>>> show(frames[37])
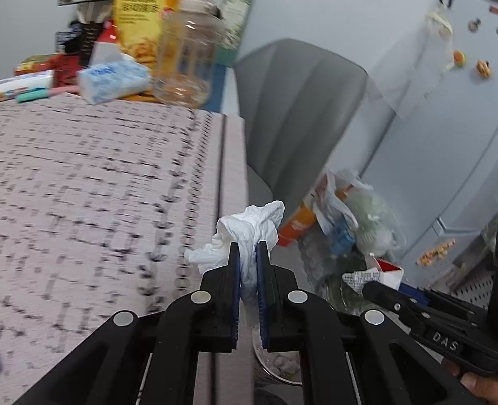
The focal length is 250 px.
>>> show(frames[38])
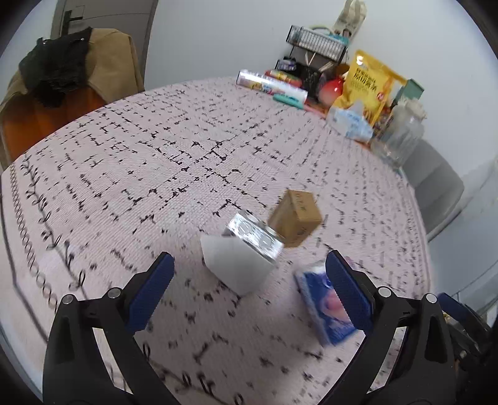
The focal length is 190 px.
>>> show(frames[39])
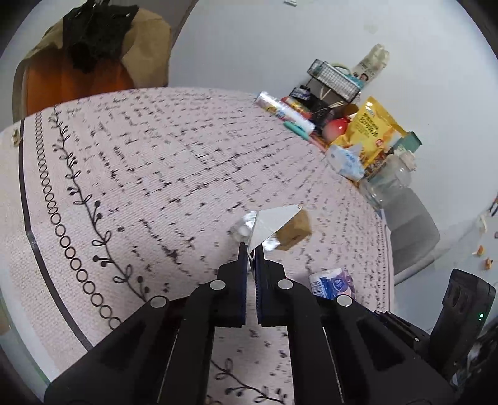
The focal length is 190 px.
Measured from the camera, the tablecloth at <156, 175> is 190 mm away.
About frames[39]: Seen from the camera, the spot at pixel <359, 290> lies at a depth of 244 mm.
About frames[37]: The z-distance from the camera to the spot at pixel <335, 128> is 531 mm.
